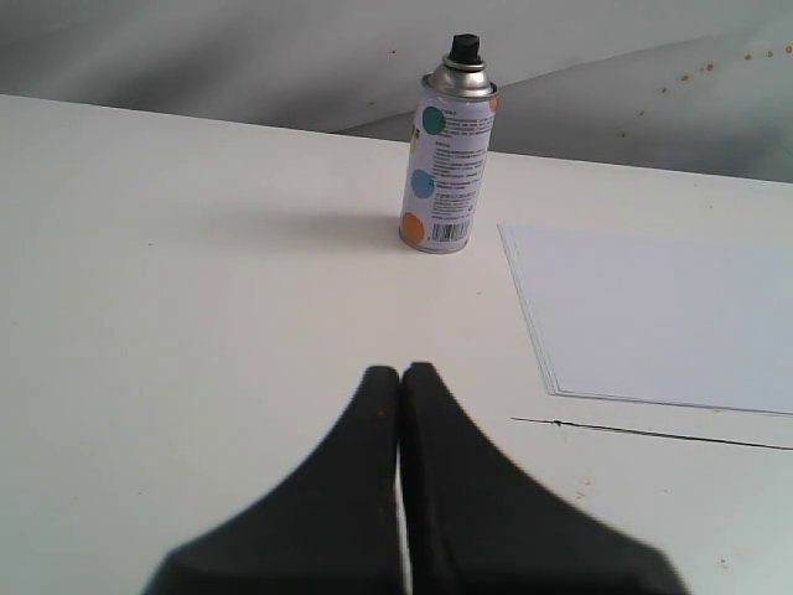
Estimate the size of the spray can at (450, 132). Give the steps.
Physical size ≈ 16.9 cm
Opposite edges: (425, 250), (472, 34)
Apparent size = sqrt((472 - 425)^2 + (250 - 34)^2) = 221 px
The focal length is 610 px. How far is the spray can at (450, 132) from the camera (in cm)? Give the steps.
Distance = focal length * physical size / apparent size = 610 * 16.9 / 221 = 46.6 cm
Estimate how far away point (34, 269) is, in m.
0.433
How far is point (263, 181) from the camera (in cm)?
57.7
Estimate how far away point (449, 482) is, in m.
0.077
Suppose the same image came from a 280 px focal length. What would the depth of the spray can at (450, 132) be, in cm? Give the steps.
Distance = focal length * physical size / apparent size = 280 * 16.9 / 221 = 21.4 cm
